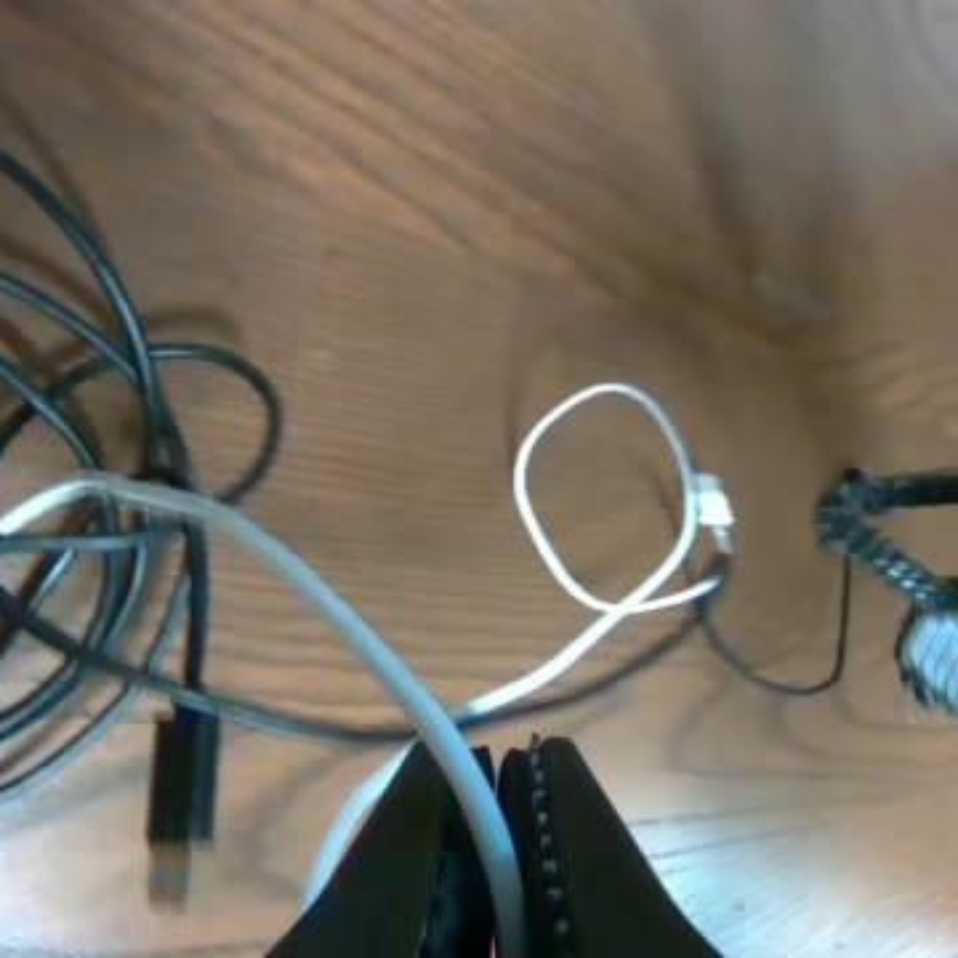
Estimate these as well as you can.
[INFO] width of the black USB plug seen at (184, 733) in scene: 0.020 m
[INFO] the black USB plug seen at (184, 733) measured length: 0.064 m
